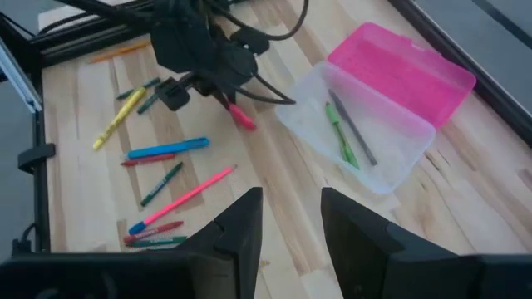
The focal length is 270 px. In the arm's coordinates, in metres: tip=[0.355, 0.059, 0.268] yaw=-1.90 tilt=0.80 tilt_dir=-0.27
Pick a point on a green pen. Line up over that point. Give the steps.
Green pen: pixel (178, 166)
Where the gripper would land: (286, 254)
Gap right in the image ≈ -0.169 m
Gap up in the image ≈ 0.133 m
Image right, in the arm's axes = (cos(yaw), sin(yaw)) = (cos(-1.90), sin(-1.90)) = (-0.323, -0.946)
Image up, in the arm's axes = (-sin(yaw), cos(yaw)) = (0.946, -0.323)
Move = gap right × image right + gap up × image up = -0.169 × (-0.323, -0.946) + 0.133 × (0.946, -0.323) = (0.180, 0.117) m
Target = tip + move = (0.355, 0.059) + (0.180, 0.117) = (0.535, 0.176) m
Distance to move = √(0.180² + 0.117²) = 0.215 m
Already lined up (within 0.02 m)? 0.215 ≥ 0.02, so no
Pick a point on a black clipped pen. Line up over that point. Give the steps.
Black clipped pen: pixel (342, 112)
Where the gripper would land: (286, 254)
Gap right in the image ≈ 0.100 m
Gap up in the image ≈ 0.222 m
Image right, in the arm's axes = (cos(yaw), sin(yaw)) = (cos(-1.90), sin(-1.90)) = (-0.323, -0.946)
Image up, in the arm's axes = (-sin(yaw), cos(yaw)) = (0.946, -0.323)
Move = gap right × image right + gap up × image up = 0.100 × (-0.323, -0.946) + 0.222 × (0.946, -0.323) = (0.178, -0.166) m
Target = tip + move = (0.355, 0.059) + (0.178, -0.166) = (0.533, -0.107) m
Distance to move = √(0.178² + (-0.166)²) = 0.243 m
Already lined up (within 0.02 m)? 0.243 ≥ 0.02, so no
